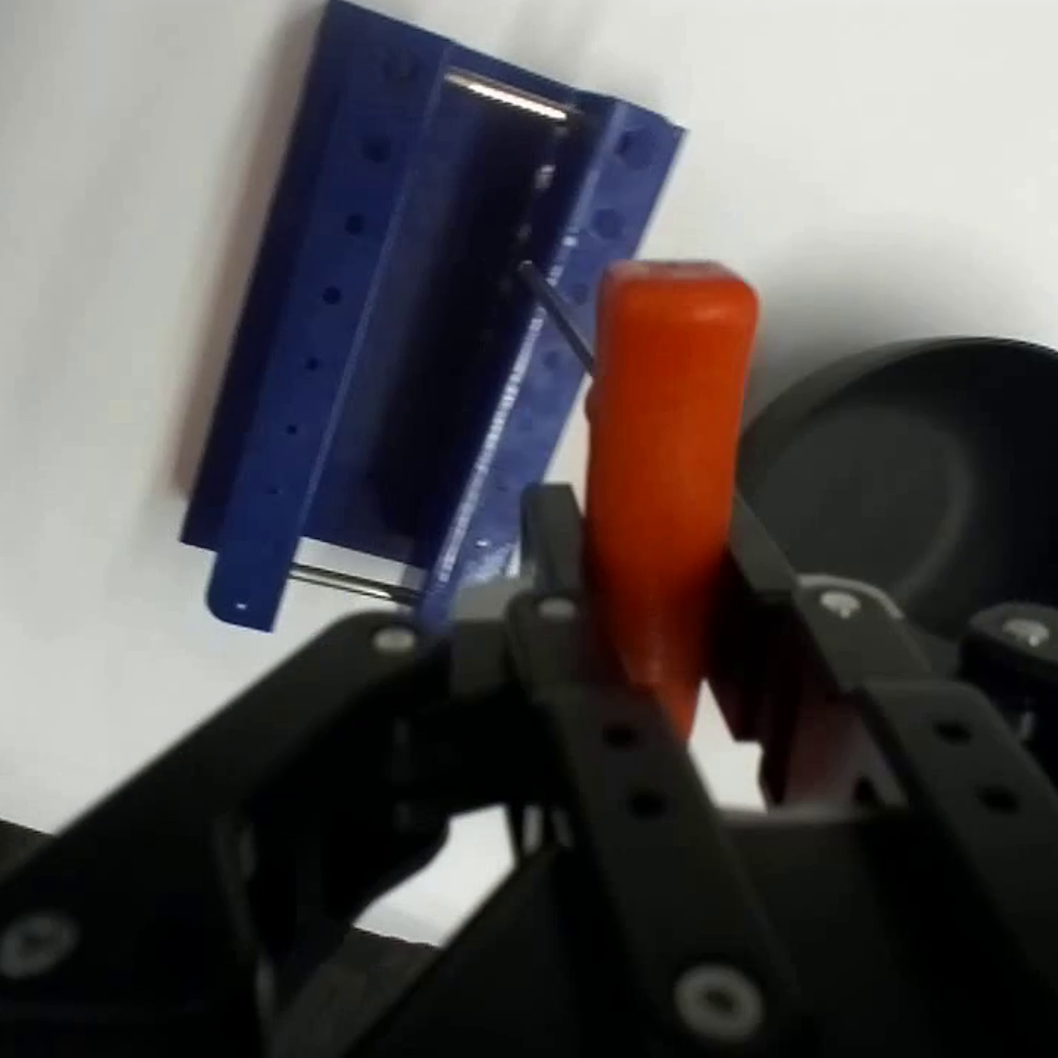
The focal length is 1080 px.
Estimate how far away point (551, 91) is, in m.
0.34
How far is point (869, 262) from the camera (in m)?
0.39
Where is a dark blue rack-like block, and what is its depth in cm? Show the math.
Pixel: (406, 376)
Edges: (335, 542), (506, 64)
Span in the image = sqrt((506 - 335)^2 + (542 - 64)^2) = 508 px
Actual span ≈ 16.8 cm
Depth = focal length * actual span / span in the image = 1080 * 16.8 / 508 = 35.7 cm
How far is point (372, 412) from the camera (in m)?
0.37
